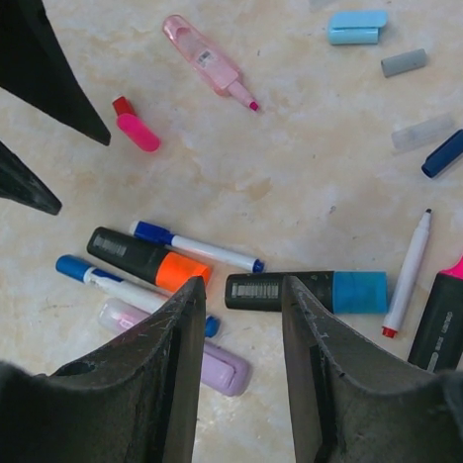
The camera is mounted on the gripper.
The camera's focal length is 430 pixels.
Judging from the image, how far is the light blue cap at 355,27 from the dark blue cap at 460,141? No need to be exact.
5 inches

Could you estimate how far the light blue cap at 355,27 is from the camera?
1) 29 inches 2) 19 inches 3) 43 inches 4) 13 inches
4) 13 inches

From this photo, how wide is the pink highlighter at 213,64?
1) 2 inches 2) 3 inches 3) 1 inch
3) 1 inch

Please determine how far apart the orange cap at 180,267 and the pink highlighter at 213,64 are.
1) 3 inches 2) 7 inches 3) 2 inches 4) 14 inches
2) 7 inches

